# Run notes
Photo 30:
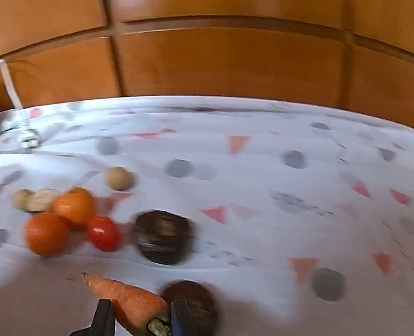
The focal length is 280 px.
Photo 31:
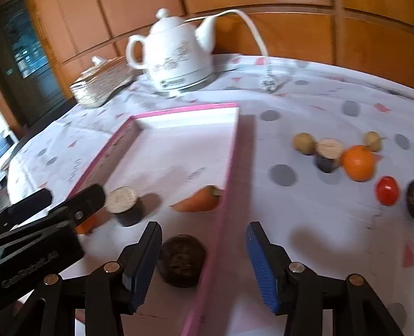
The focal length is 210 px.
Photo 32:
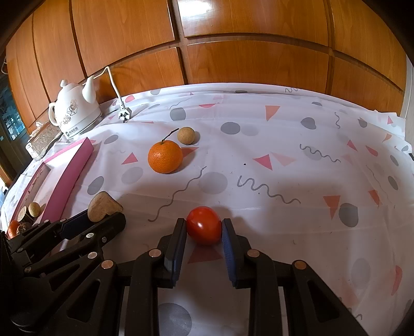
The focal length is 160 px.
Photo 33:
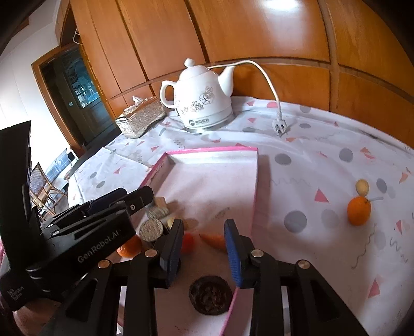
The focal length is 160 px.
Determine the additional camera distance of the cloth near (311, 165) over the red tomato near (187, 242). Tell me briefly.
Depth difference is 0.041 m.
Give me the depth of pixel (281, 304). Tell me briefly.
The camera is 0.042 m from pixel (281, 304).
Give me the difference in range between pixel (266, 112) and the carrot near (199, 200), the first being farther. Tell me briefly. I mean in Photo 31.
It's 0.122 m deeper.
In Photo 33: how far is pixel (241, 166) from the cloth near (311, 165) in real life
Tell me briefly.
It's about 0.124 m.
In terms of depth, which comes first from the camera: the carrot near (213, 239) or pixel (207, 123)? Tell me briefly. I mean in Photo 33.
the carrot near (213, 239)
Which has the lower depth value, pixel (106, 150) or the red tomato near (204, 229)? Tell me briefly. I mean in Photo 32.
It looks like the red tomato near (204, 229) is nearer.
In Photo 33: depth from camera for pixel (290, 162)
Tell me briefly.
I'd say 0.237 m.
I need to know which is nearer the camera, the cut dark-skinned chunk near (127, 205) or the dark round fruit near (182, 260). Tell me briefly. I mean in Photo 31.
The dark round fruit is in front.
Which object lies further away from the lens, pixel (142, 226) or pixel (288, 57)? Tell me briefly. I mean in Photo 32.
It's pixel (288, 57).
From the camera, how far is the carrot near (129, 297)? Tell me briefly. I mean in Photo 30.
Approximately 0.106 m.
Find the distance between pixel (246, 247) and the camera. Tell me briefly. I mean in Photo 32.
0.086 m or so.
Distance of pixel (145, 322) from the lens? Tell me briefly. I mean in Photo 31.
0.130 m or so.
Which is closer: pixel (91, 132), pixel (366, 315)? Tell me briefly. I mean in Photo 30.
Should be pixel (366, 315).
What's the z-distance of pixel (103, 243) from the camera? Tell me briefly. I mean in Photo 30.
Looks like 0.207 m.
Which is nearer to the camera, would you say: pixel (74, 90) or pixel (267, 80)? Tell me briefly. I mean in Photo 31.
Pixel (267, 80) is closer to the camera.
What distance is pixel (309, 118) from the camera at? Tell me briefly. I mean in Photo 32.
The depth is 0.213 m.
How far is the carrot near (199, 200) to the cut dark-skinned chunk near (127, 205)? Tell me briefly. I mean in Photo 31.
About 0.072 m apart.
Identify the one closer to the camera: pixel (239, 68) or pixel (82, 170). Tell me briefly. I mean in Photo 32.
Pixel (82, 170) sits closer.
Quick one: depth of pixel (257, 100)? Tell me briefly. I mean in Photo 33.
The depth is 0.385 m.
